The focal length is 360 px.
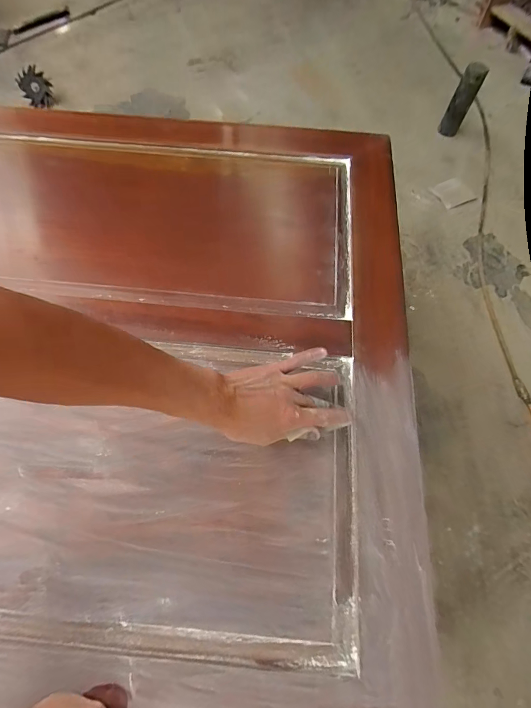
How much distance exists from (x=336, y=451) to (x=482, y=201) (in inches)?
42.78

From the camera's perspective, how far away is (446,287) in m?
1.014

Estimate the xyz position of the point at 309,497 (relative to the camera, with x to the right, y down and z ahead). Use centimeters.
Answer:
(5.1, 16.6, 41.5)

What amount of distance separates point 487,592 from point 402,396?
1.846 feet

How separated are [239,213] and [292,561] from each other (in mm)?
506

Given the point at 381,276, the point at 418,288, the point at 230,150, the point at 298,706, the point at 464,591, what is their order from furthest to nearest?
the point at 418,288 > the point at 464,591 > the point at 230,150 > the point at 381,276 > the point at 298,706

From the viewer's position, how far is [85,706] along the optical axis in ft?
1.059

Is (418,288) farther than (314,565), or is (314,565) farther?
(418,288)

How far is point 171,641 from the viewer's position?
0.358 m

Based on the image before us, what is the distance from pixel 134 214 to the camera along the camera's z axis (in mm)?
592

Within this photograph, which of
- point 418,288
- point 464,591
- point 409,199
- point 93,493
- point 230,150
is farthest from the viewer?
point 409,199

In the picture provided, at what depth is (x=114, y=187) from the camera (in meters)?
0.615

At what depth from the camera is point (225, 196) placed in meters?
0.611

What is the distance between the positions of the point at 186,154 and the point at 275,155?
0.527 ft

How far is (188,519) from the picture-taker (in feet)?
1.323

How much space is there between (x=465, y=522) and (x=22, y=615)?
0.795 m

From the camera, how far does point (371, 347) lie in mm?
499

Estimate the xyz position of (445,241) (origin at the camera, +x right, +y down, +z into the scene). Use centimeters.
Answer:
(53.7, -33.5, 107.1)

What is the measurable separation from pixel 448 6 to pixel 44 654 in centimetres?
235.3

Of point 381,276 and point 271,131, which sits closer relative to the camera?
point 381,276

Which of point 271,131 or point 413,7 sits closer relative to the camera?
point 271,131

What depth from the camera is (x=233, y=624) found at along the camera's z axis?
36.3cm

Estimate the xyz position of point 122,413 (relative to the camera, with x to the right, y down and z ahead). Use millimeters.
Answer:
(-180, 75, 452)
